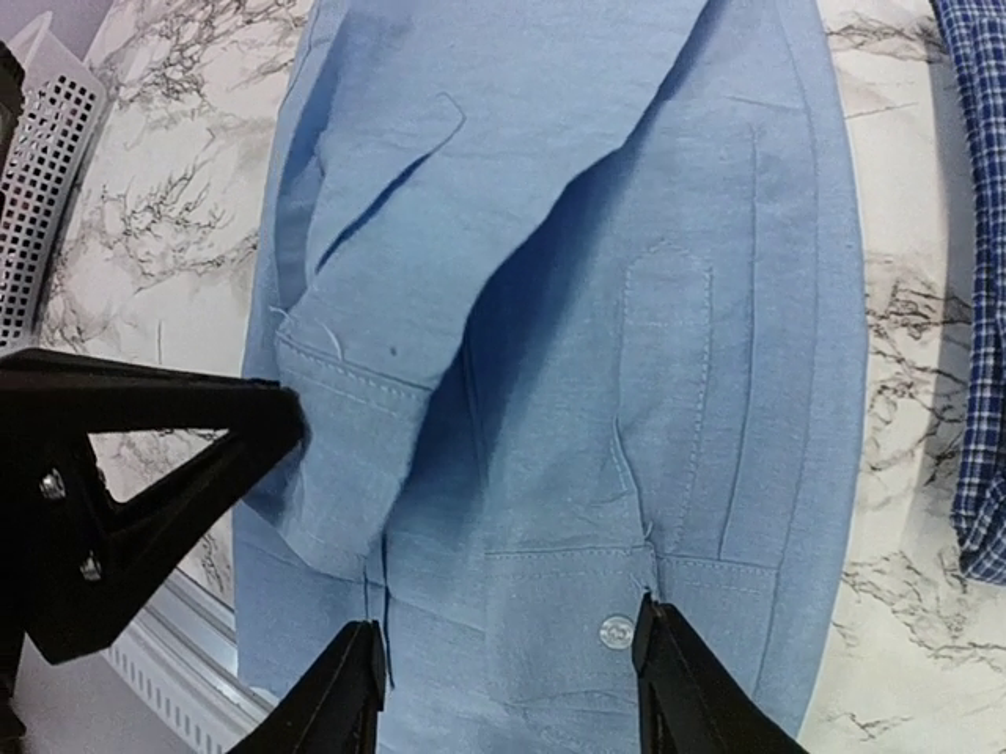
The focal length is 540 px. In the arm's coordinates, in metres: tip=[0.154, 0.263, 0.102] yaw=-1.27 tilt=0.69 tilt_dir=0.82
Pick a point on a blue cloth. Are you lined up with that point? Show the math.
Blue cloth: pixel (557, 310)
Going straight down, the gripper lands at: (586, 562)
Error right in the picture ≈ -0.009 m
Error up in the picture ≈ 0.085 m
Picture right, in the arm's axes = (cos(yaw), sin(yaw)) = (cos(-1.27), sin(-1.27)) = (0.296, -0.955)
Picture up, in the arm's axes = (-sin(yaw), cos(yaw)) = (0.955, 0.296)
Move = error right * picture right + error up * picture up = -0.009 * (0.296, -0.955) + 0.085 * (0.955, 0.296) = (0.079, 0.034) m
Goal = tip + move = (0.154, 0.263) + (0.079, 0.034) = (0.233, 0.297) m
Length of the move = sqrt(0.079^2 + 0.034^2) = 0.086 m
Lined up (within 0.02 m)? 0.086 >= 0.02, so no
